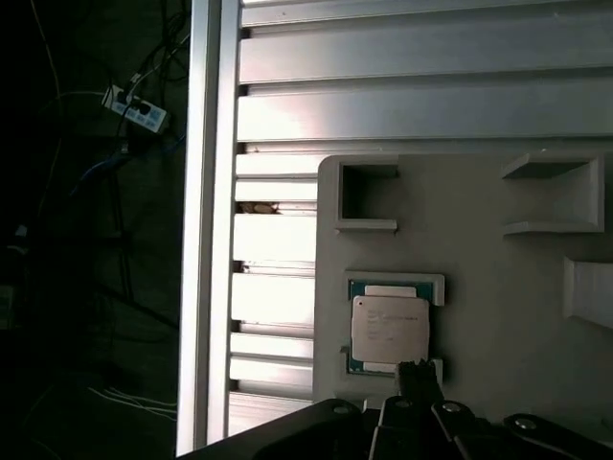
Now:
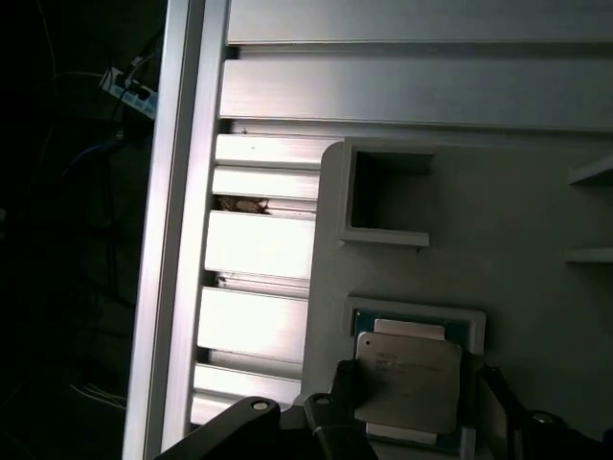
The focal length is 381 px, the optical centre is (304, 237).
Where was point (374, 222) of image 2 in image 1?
[360, 215]
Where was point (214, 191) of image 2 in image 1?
[236, 199]
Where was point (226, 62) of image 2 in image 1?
[239, 98]
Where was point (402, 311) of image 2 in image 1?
[384, 279]
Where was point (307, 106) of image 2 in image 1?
[303, 129]
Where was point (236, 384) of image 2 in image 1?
[263, 347]
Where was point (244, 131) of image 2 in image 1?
[256, 150]
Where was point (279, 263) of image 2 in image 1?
[290, 251]
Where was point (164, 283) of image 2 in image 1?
[202, 272]
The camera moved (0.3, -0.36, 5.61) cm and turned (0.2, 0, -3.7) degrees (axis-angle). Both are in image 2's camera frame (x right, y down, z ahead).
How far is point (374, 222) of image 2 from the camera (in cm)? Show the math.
In image 1: (360, 215)
Lens distortion: small
Corrected for the turn = (360, 215) rotated by (-0.2, 0, 3.7) degrees = (361, 220)
Parallax in x = 361 - 374 = -13 px
Pixels from centre = 361 - 304 = 57 px
Depth = (focal length × move right - pixels from centre × move ahead) / parallax = (381 × 0.3 - 57 × 5.61) / (-13) = (114.3 - 319.77) / (-13) = -205.47 / (-13) = 15.8 cm
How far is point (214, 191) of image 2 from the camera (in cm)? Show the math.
In image 1: (236, 199)
Lens distortion: small
Corrected for the turn = (236, 199) rotated by (-0.2, 0, 3.7) degrees = (239, 196)
Parallax in x = 239 - 214 = 25 px
Pixels from centre = 239 - 304 = -65 px
Depth = (focal length × move right - pixels from centre × move ahead) / parallax = (381 × 0.3 - (-65) × 5.61) / 25 = (114.3 - (-364.65)) / 25 = 478.95 / 25 = 19.2 cm
